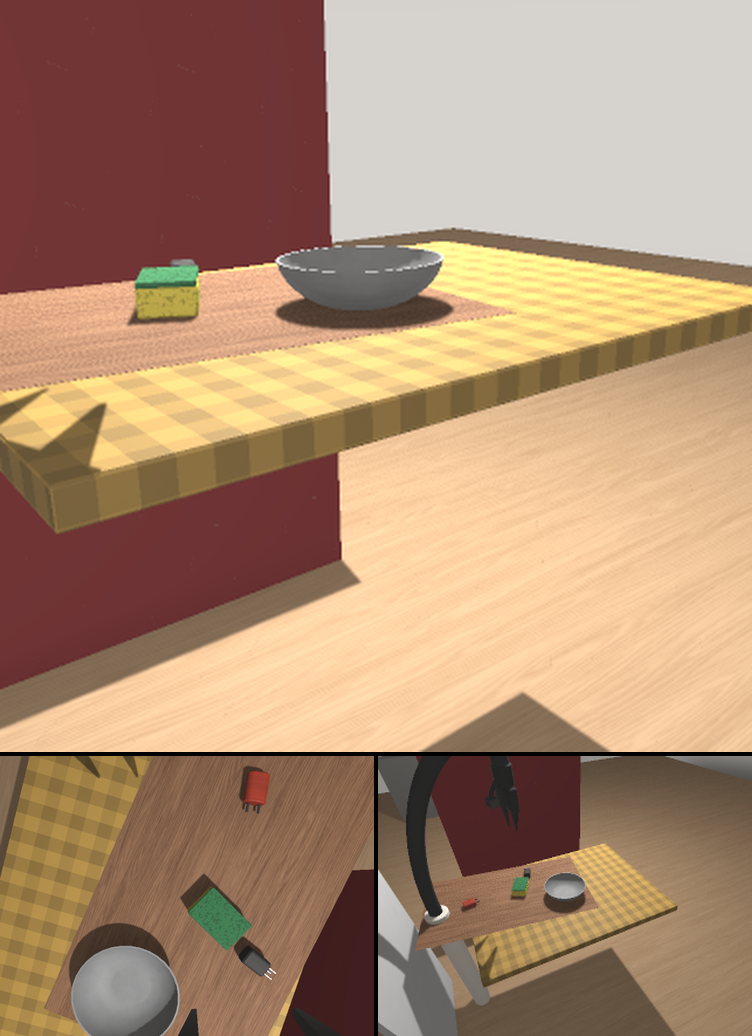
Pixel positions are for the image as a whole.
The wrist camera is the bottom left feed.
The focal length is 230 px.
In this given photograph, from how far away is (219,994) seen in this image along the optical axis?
1.397 ft

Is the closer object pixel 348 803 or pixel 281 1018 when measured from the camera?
pixel 348 803

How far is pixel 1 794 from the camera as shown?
41.52 inches

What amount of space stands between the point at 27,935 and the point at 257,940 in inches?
15.99

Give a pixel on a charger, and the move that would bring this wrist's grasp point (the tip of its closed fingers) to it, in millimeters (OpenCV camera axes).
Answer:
(255, 961), offset (86, 54, 276)

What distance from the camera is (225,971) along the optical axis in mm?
422

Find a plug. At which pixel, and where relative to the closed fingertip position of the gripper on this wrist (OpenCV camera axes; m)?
(256, 789), offset (0.083, -0.228, 0.262)

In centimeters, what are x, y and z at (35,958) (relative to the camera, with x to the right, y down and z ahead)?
(-26.8, 11.2, 41.3)

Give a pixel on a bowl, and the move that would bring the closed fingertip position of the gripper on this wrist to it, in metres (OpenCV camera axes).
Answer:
(125, 994), offset (-0.138, 0.120, 0.305)

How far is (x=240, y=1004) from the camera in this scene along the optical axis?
0.428m

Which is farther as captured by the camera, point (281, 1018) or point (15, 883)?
point (281, 1018)

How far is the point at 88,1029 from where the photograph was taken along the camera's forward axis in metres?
0.381

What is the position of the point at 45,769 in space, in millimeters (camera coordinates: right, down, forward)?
(-235, -210, 387)

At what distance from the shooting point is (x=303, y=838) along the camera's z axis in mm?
406

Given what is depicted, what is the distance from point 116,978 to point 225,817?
34.0cm

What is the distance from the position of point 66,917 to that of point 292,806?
437 millimetres

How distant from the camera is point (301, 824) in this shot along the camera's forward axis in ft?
1.325

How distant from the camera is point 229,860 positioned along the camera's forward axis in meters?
0.406

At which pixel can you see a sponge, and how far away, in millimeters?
(219, 918), 377 millimeters

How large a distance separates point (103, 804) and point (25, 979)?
0.338 metres

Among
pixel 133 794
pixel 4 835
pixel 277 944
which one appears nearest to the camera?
pixel 133 794
